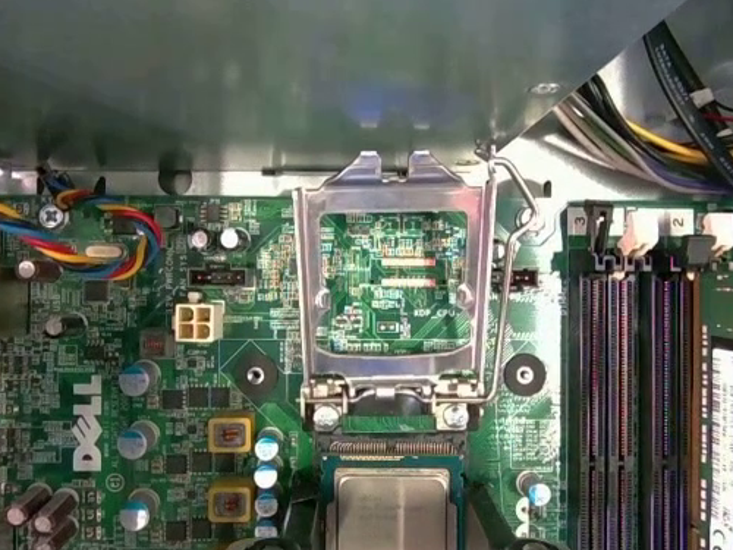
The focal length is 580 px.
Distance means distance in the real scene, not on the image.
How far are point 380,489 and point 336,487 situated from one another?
0.45 inches

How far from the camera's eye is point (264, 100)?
0.338 feet

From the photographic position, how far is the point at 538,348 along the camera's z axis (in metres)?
0.165

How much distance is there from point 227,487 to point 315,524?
3.3 cm

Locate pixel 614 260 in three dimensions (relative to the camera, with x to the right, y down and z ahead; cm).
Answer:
(6.5, -0.4, 15.2)

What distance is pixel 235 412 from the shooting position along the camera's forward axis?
15.7 centimetres

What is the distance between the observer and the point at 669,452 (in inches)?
6.29

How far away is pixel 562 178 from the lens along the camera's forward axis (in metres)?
0.176

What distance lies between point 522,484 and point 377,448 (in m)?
0.043

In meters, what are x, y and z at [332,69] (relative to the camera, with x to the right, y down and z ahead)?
(-0.005, -0.031, 0.088)

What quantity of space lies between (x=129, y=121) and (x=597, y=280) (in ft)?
0.409

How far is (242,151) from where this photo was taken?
0.474ft

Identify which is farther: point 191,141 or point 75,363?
point 75,363

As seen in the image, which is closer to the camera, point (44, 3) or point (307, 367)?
point (44, 3)

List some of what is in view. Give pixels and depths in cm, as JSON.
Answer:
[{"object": "cpu", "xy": [392, 530], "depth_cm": 15.0}]

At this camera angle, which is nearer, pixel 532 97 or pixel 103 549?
pixel 532 97

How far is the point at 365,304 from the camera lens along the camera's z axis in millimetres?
163

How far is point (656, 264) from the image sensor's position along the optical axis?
15.8cm
